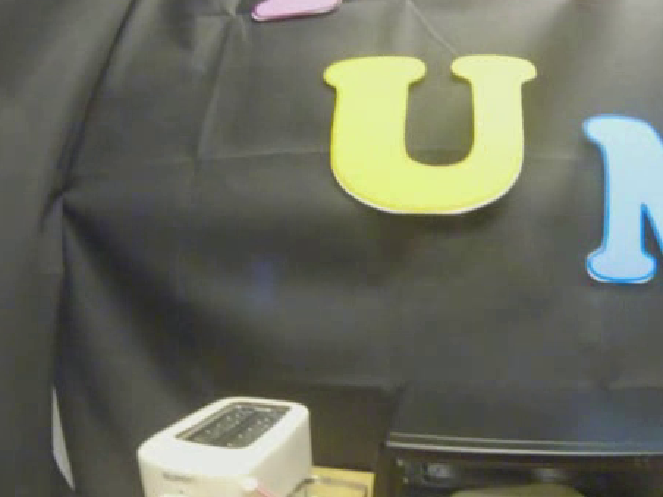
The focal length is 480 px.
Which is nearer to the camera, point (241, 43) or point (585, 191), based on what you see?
point (585, 191)

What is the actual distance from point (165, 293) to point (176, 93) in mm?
459

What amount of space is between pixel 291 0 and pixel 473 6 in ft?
1.249

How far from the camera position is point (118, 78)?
0.935 metres

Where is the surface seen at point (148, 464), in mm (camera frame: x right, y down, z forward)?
(-192, 233, 400)

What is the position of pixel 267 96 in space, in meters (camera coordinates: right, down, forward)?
(-0.123, -0.325, 0.830)

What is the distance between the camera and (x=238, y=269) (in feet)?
2.547

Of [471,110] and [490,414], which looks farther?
[471,110]

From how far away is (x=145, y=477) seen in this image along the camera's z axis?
1.325 feet

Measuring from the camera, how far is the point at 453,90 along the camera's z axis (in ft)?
2.497

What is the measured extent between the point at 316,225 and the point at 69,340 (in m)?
0.575

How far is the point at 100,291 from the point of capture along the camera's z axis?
2.761 feet

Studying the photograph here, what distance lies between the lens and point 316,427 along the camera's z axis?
28.81 inches

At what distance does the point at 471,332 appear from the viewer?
26.82 inches

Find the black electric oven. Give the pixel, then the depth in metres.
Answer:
(539, 461), 0.329 metres

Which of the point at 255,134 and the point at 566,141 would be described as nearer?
the point at 566,141

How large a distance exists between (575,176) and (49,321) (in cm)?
96.2

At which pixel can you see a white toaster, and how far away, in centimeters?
(225, 481), 38.0 centimeters

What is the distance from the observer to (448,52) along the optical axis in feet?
2.563
